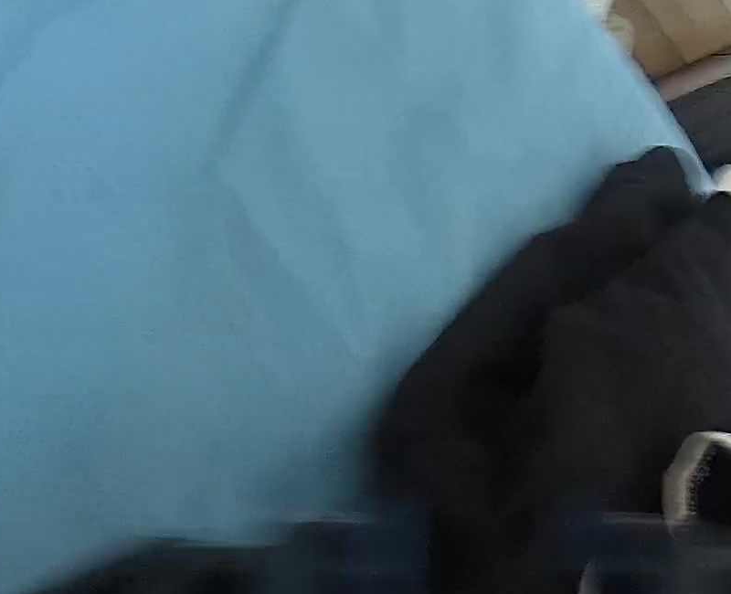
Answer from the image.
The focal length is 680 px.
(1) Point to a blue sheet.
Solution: column 59, row 177
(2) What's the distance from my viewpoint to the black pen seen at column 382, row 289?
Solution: No black pen in this image.
